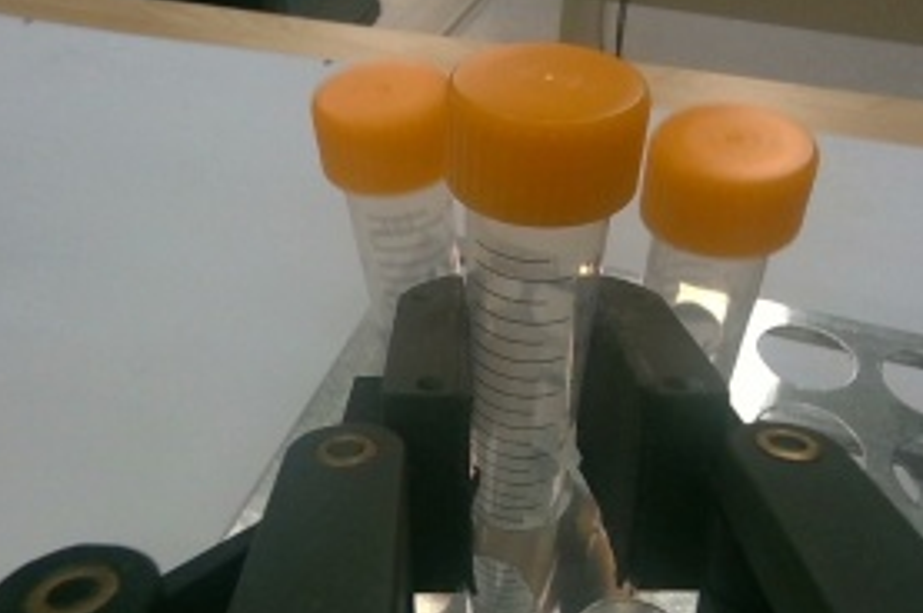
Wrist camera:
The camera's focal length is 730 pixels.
If the image were wrongly displayed as its mirror image, which way would one look from the orange-capped tube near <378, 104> to find the orange cap near <548, 101>, left or right?
Answer:
left
If the orange cap near <548, 101> and the orange-capped tube got mixed up and traded places, where would the orange-capped tube sit relative to the orange cap near <548, 101> afterward, left or right?
Answer:
right
If the camera may only move in a straight line, which of the orange cap near <548, 101> or the orange-capped tube is the shorter trip to bump?
Answer:
the orange cap
Using a depth slice that isolates whichever of the orange-capped tube and the orange cap near <548, 101> is nearer, would the slice exclude the orange cap near <548, 101>?
Answer:
no
